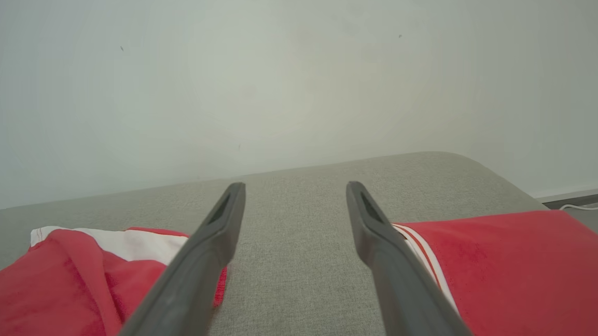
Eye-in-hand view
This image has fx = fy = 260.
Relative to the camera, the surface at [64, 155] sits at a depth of 51.4 centimeters.
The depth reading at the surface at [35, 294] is 19.6 centimeters.
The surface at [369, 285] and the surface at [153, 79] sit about 48.6 centimeters from each other.
